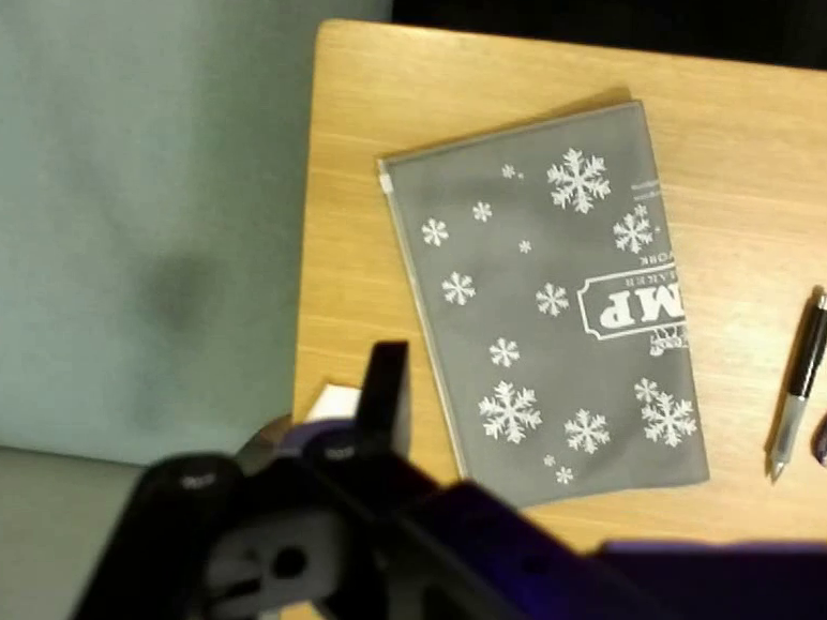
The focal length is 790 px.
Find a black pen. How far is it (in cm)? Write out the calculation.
Location: (815, 326)
Edge pixels: (777, 480), (824, 292)
Span in pixels = √((824 - 777)² + (480 - 292)²) = 194 px
Actual span ≈ 14.1 cm
Distance from the camera = focal length × actual span / span in pixels = 790 × 14.1 / 194 = 57.4 cm
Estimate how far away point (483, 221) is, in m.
0.52
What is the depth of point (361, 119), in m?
0.51
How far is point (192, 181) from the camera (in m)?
0.79
